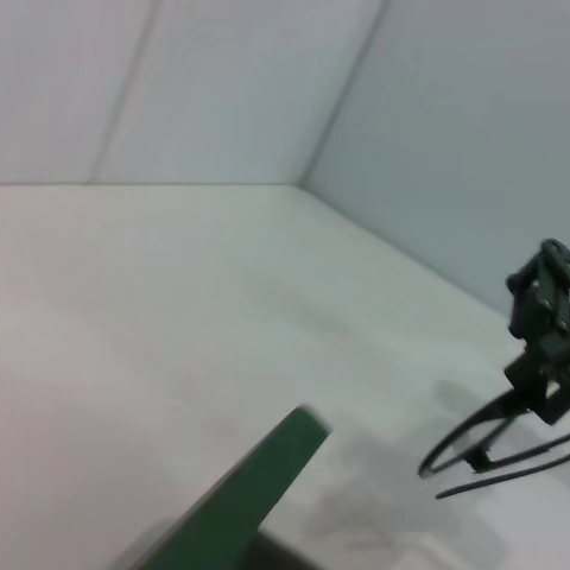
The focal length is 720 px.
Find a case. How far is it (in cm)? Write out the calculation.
Position in the image: (252, 493)
Edge pixels: (214, 483), (258, 527)
Size in the image = sqrt((258 - 214)**2 + (527 - 483)**2) = 62 px
Physical size ~ 1.8 cm
Depth = focal length * physical size / size in the image = 720 * 1.8 / 62 = 20.9 cm
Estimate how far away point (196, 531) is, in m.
0.192
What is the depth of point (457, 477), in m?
0.464
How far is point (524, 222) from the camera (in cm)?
84.9
